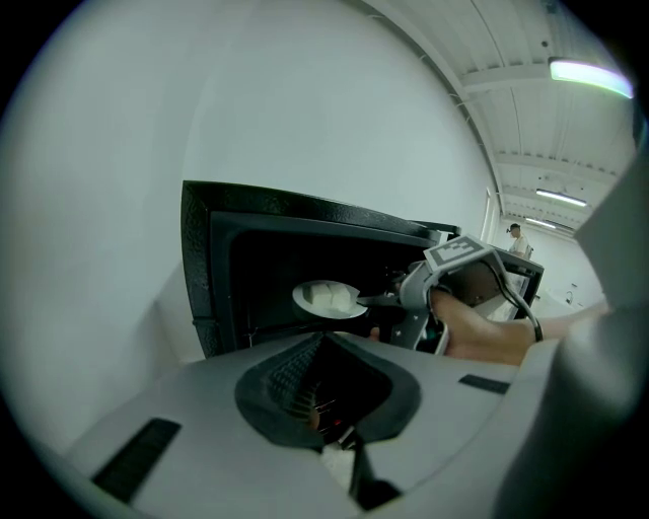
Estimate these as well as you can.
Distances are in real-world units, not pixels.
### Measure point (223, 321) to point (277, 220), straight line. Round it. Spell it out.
ten centimetres

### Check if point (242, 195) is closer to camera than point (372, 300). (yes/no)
yes

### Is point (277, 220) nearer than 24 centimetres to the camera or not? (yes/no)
yes

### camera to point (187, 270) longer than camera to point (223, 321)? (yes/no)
no

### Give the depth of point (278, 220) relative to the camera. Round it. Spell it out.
eleven centimetres

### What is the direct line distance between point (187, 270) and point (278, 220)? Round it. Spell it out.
eight centimetres

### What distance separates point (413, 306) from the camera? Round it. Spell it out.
thirteen centimetres

